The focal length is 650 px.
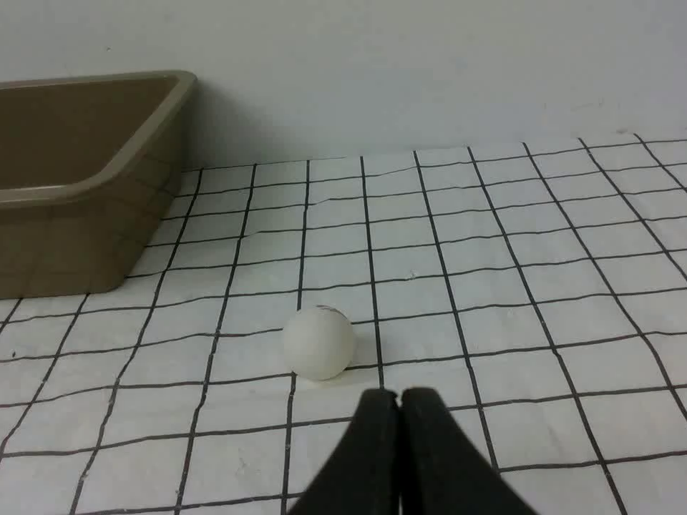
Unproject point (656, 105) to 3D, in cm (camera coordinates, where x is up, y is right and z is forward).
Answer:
(13.2, 27.1, 55.4)

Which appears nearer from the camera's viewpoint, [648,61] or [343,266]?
[343,266]

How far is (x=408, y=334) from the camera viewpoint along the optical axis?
380 mm

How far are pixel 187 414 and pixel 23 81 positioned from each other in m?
0.368

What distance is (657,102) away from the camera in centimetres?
55.3

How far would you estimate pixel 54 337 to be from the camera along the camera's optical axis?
0.418 meters

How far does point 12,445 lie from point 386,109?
0.379 m

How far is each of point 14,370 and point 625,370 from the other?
34.7 centimetres

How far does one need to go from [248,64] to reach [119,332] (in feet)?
0.835

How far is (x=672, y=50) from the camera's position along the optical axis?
0.526 metres

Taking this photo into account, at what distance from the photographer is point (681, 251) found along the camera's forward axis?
41.5cm

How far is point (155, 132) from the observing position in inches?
17.64

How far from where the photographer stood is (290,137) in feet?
1.925

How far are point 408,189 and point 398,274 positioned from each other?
120 mm

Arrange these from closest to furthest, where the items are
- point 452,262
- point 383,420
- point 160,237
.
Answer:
point 383,420, point 452,262, point 160,237

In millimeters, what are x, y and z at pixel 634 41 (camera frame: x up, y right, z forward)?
(176, 237, 523)

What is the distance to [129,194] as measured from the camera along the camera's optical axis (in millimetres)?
448

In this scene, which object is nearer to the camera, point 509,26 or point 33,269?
point 33,269

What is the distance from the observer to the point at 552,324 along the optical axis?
1.219 feet

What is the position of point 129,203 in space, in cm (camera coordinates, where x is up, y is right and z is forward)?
(3.6, -14.5, 45.0)

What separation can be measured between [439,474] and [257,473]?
24.3 centimetres

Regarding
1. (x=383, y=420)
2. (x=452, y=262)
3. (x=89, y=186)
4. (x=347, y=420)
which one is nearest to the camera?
(x=383, y=420)
